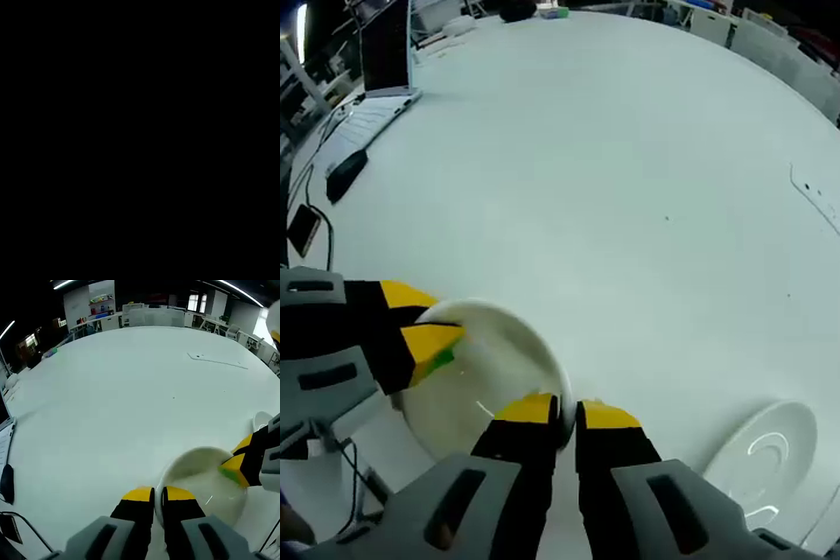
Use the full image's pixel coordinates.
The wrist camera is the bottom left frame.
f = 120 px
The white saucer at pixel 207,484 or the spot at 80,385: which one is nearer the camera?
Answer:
The white saucer at pixel 207,484.
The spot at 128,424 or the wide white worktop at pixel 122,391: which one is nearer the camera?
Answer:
The spot at 128,424.
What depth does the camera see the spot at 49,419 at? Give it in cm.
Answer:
24.3 cm.
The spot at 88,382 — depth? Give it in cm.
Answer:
30.3 cm.
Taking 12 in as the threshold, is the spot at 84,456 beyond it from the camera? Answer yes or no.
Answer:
No.
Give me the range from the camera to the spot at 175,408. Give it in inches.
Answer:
9.0 in.
